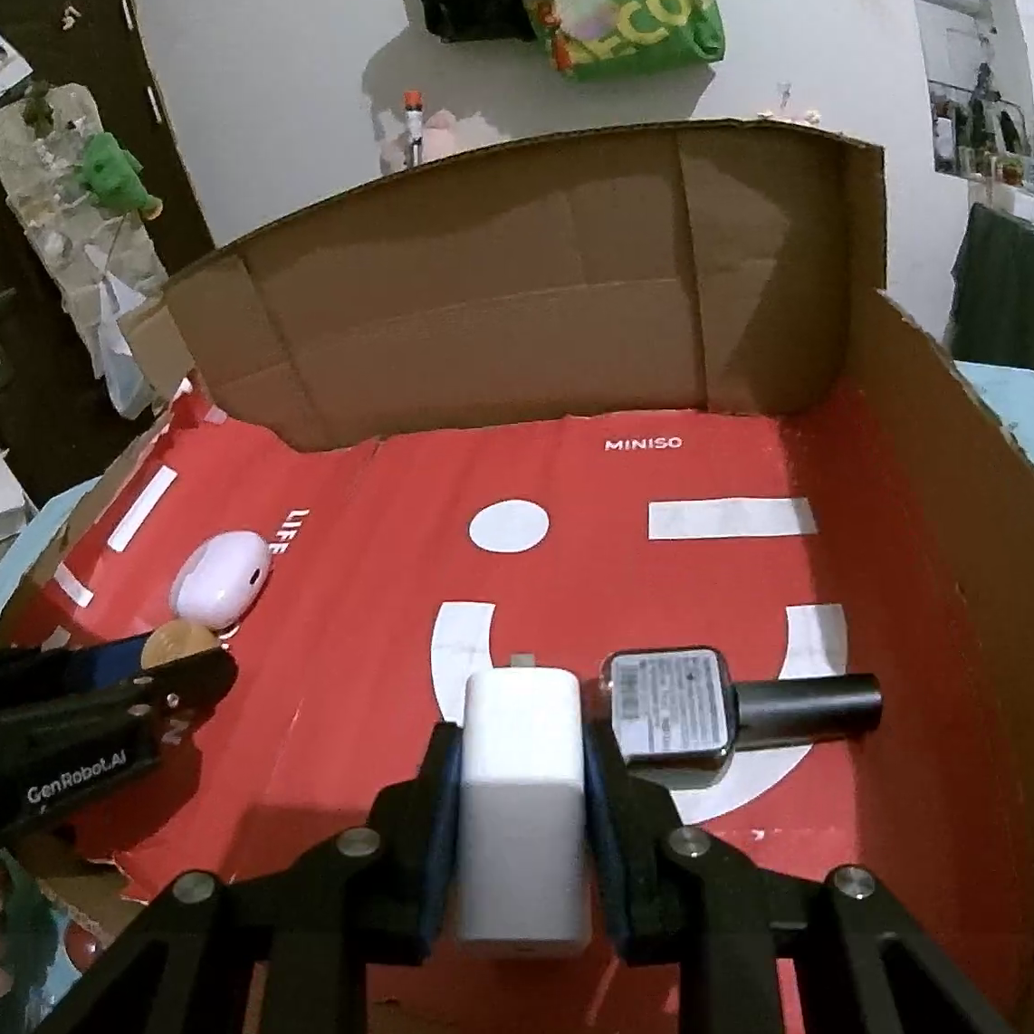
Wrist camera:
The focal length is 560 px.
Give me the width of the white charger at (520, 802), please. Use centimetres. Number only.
2.3
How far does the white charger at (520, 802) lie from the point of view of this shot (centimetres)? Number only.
9.6
